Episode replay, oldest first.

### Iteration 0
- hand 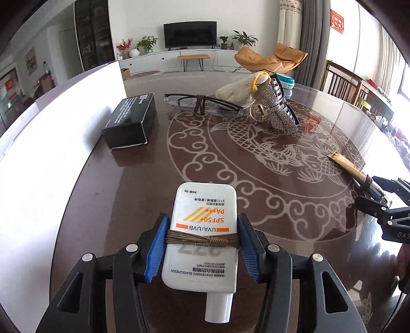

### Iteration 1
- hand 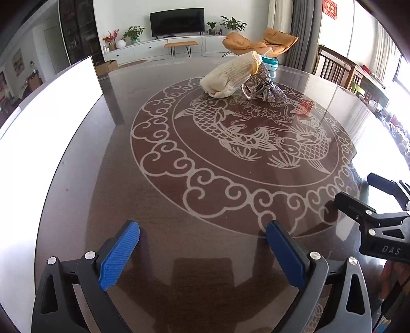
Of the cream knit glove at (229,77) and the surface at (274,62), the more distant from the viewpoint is the surface at (274,62).
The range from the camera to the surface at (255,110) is 0.208 m.
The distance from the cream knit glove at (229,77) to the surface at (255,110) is 0.062 m.
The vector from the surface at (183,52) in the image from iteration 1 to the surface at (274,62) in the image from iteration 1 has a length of 2.383 m.
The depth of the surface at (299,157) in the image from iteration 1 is 0.158 m.
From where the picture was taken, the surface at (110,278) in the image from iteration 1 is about 0.063 m away.
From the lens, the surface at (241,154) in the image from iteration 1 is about 0.158 m away.
